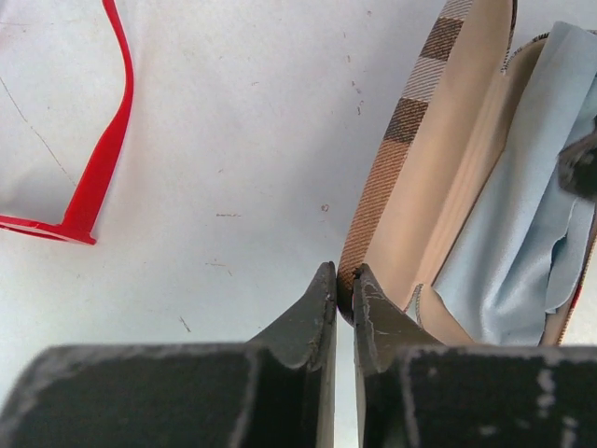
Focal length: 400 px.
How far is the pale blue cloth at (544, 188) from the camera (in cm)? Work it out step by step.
True size ≈ 4.6 cm
Edges: (496, 166), (593, 211)
Apparent size = √((593 - 496)² + (211 - 166)²) = 107 px
Distance = focal length · true size / apparent size = 400 · 4.6 / 107 = 17.2 cm
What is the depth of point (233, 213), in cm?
23.0
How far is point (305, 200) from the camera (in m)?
0.222
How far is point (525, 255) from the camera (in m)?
0.182
